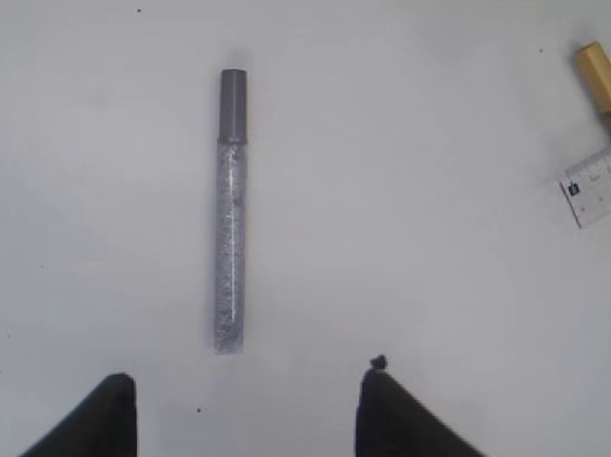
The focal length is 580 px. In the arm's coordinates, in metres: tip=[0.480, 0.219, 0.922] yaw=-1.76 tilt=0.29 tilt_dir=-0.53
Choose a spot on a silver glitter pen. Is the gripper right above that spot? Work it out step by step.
Silver glitter pen: at (231, 141)
Spot straight below the gripper: (212, 307)
Error right in the image ≈ 0.008 m
Error up in the image ≈ 0.076 m
Image right, in the arm's axes = (cos(yaw), sin(yaw)) = (cos(-1.76), sin(-1.76)) = (-0.188, -0.982)
Image up, in the arm's axes = (-sin(yaw), cos(yaw)) = (0.982, -0.188)
Move = error right · image right + error up · image up = 0.008 · (-0.188, -0.982) + 0.076 · (0.982, -0.188) = (0.073, -0.022) m
Goal = tip + move = (0.480, 0.219) + (0.073, -0.022) = (0.553, 0.197) m
Length of the move = √(0.073² + (-0.022)²) = 0.076 m
Lined up (within 0.02 m)? 0.076 ≥ 0.02, so no
